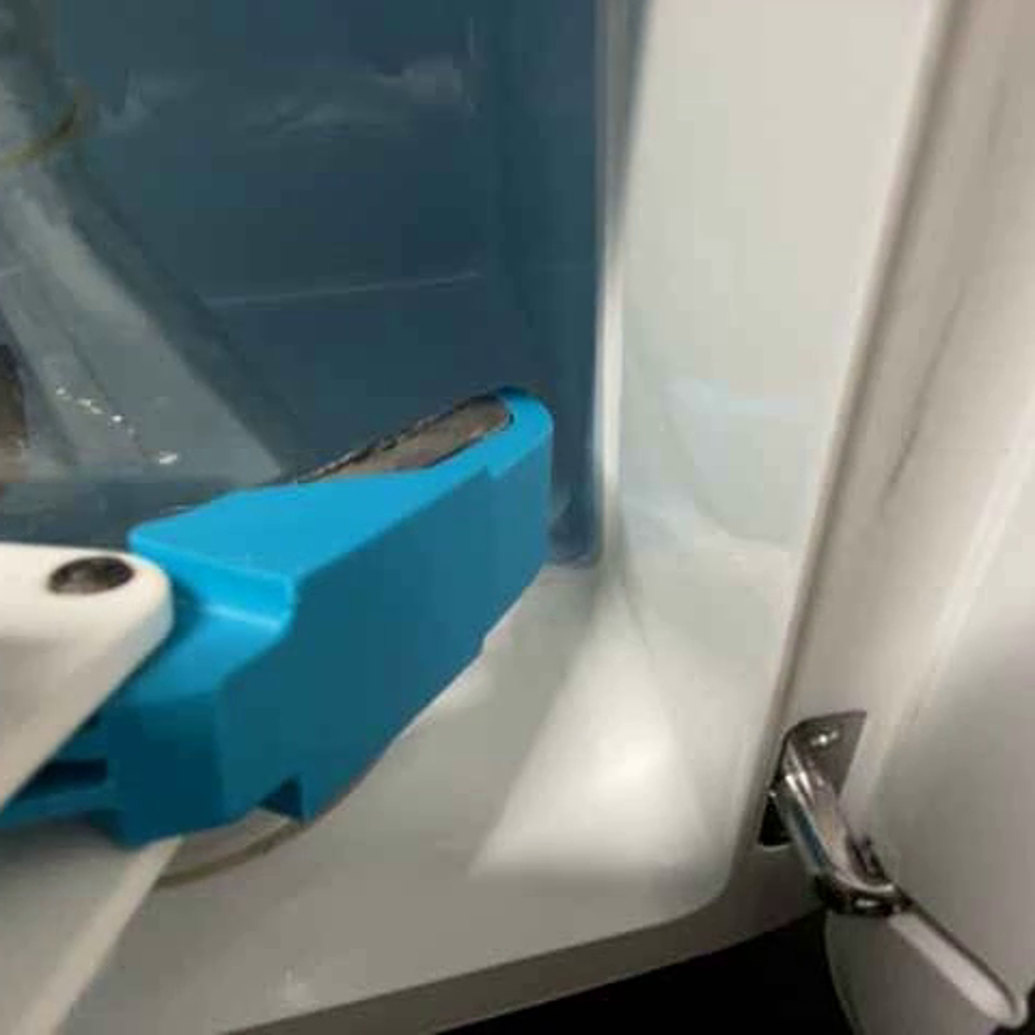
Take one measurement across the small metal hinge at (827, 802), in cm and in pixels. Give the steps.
Actual span ~ 2.6 cm
Opposite edges: (808, 722), (855, 914)
Apparent span = sqrt((855 - 808)**2 + (914 - 722)**2) = 198 px
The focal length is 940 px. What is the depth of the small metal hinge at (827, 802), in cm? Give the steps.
Distance = focal length * actual span / apparent span = 940 * 2.6 / 198 = 12.3 cm
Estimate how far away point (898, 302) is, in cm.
8.0
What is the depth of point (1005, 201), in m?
0.07
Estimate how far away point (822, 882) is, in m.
0.12
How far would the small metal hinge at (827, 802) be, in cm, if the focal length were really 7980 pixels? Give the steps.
Distance = focal length * actual span / apparent span = 7980 * 2.6 / 198 = 104.8 cm
